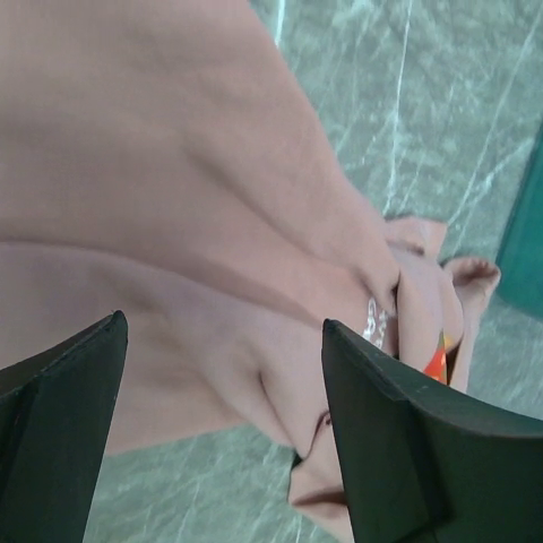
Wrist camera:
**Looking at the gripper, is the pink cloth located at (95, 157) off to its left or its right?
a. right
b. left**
b.

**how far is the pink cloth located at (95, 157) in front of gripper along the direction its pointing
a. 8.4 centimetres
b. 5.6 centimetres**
a.

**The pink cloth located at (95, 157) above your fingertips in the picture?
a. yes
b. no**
a.

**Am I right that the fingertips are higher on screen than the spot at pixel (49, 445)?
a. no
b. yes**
b.

